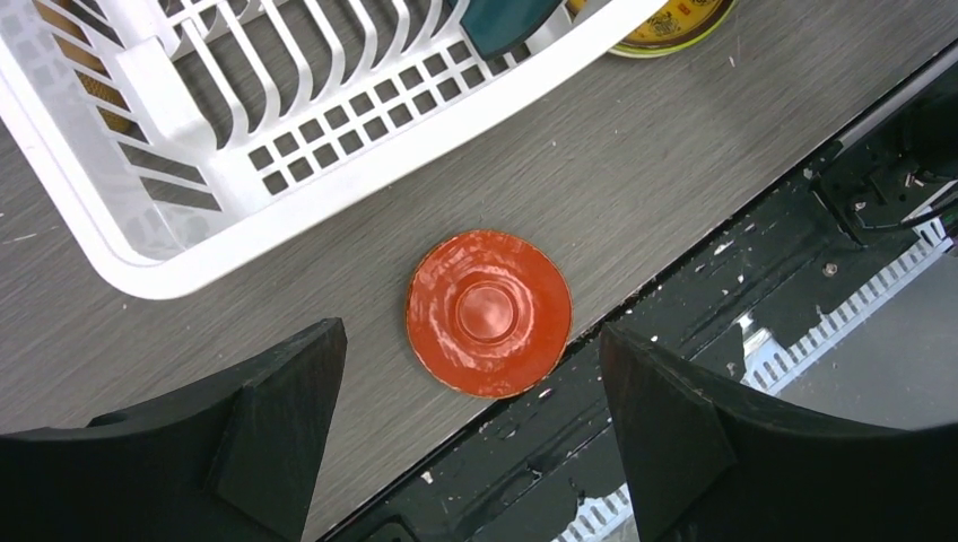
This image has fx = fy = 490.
Determine whether the red-orange dish seen at (490, 299) is narrower than 27 cm.
Answer: Yes.
Length of the straight line joining the red-orange dish seen at (490, 299) and the yellow patterned plate seen at (689, 28)? In centimeters, please.
Answer: 24.9 cm.
